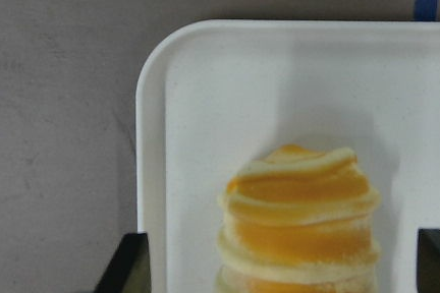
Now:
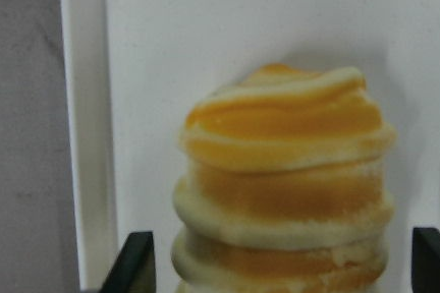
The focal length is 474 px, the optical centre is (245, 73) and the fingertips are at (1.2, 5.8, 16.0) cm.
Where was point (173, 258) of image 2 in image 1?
[215, 289]
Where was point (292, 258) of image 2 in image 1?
[306, 290]
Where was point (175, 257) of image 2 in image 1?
[217, 288]
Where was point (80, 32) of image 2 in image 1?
[147, 119]
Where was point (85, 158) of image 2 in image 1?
[147, 214]
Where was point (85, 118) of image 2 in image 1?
[147, 184]
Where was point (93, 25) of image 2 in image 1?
[156, 114]
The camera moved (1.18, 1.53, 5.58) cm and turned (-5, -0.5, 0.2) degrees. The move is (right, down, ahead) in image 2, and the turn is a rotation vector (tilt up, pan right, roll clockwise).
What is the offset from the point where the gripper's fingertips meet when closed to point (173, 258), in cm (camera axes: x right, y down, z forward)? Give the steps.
Same point in image 1: (215, 289)
Lens distortion: small
Corrected for the turn = (215, 289) rotated by (5, 0.5, -0.2) degrees = (221, 241)
Disparity in x = 221 - 173 = 48 px
Pixels from centre = 221 - 245 = -24 px
Depth = (focal length * move right - pixels from centre * move ahead) / disparity = (474 * 1.18 - (-24) * 5.58) / 48 = (559.32 - (-133.92)) / 48 = 693.24 / 48 = 14.4 cm
Right of the camera = (x - centre x) * depth / focal length = (173 - 245) * 14.4 / 474 = -2.2 cm
Down from the camera = (y - centre y) * depth / focal length = (258 - 73) * 14.4 / 474 = 5.6 cm
Offset = (right, down, depth) - fingertips = (-2.2, 5.6, 14.4) - (1.2, 5.8, 16.0) = (-3.4, -0.2, -1.6) cm
Between the fingers? maybe
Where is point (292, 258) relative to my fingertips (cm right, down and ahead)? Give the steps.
Same point in image 1: (306, 290)
Lens distortion: small
Corrected for the turn = (306, 290) rotated by (5, 0.5, -0.2) degrees = (309, 242)
Disparity in x = 309 - 292 = 17 px
Pixels from centre = 309 - 245 = 64 px
Depth = (focal length * move right - pixels from centre * move ahead) / disparity = (474 * 1.18 - 64 * 5.58) / 17 = (559.32 - 357.12) / 17 = 202.2 / 17 = 11.9 cm
Right of the camera = (x - centre x) * depth / focal length = (292 - 245) * 11.9 / 474 = 1.2 cm
Down from the camera = (y - centre y) * depth / focal length = (258 - 73) * 11.9 / 474 = 4.6 cm
Offset = (right, down, depth) - fingertips = (1.2, 4.6, 11.9) - (1.2, 5.8, 16.0) = (0.0, -1.2, -4.1) cm
Between the fingers? maybe
